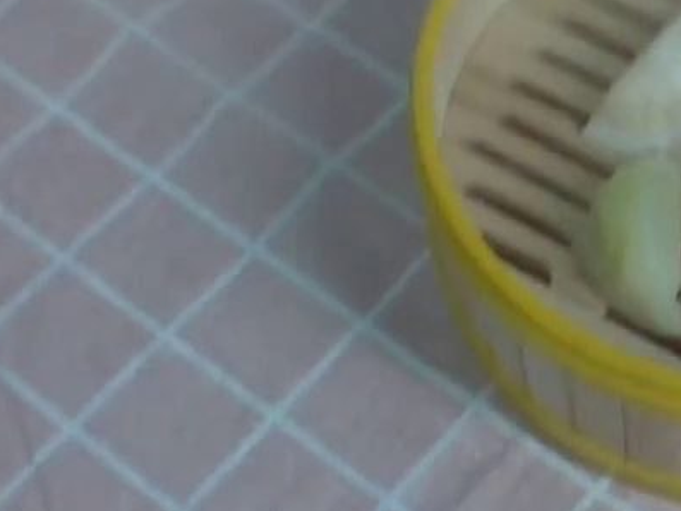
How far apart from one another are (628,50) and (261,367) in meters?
0.152

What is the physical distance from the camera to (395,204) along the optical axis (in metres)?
0.519

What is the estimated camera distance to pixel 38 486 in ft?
1.622

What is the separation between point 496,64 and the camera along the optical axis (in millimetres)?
471

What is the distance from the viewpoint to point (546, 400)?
0.425m

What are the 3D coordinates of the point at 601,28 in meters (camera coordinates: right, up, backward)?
(0.080, 0.071, -0.478)

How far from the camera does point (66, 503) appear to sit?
48.9 cm

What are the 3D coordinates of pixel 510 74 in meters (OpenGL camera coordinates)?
(0.051, 0.055, -0.470)

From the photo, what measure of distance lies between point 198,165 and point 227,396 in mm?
89

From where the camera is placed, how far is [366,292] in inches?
19.88

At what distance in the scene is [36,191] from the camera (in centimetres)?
55.2

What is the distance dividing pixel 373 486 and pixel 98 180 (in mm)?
152

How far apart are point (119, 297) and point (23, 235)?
4.4 centimetres

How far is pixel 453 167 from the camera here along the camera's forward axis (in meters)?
0.458

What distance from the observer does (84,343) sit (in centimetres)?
51.7

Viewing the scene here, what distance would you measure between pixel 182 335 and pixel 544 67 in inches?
5.66

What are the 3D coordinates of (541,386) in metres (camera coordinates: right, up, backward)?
(0.054, -0.036, -0.421)
